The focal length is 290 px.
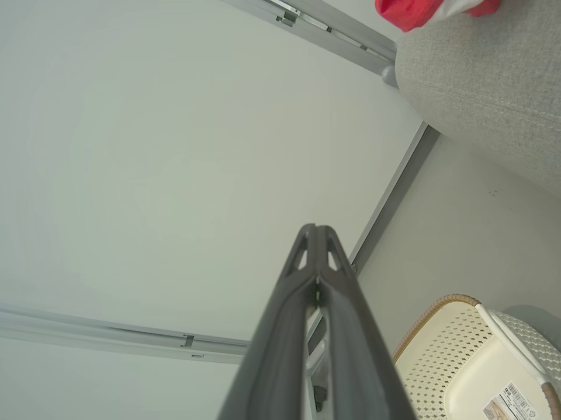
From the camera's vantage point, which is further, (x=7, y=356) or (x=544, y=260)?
(x=7, y=356)

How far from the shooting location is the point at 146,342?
901 millimetres

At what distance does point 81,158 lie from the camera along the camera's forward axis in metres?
0.708

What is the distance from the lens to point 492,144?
0.246 m

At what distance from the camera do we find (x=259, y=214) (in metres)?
0.806

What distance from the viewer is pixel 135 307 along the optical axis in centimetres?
93.3

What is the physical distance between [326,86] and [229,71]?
21.8 centimetres

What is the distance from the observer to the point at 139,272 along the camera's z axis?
34.39 inches

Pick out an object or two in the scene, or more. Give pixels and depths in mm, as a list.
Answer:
- grey fabric seat (547, 98): 167 mm
- cream-white perforated plastic basket (447, 355): 472 mm

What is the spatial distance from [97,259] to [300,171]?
61.8cm

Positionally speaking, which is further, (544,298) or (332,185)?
(332,185)

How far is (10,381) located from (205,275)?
1.731 ft

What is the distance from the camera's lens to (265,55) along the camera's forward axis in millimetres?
625

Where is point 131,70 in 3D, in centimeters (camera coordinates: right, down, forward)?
(-31.4, -29.5, 62.7)

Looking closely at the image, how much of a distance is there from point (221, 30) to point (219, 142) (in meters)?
0.238

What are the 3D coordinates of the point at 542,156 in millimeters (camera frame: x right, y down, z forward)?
(194, -40, 190)

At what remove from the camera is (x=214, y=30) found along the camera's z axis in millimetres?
600

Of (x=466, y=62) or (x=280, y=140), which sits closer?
(x=466, y=62)
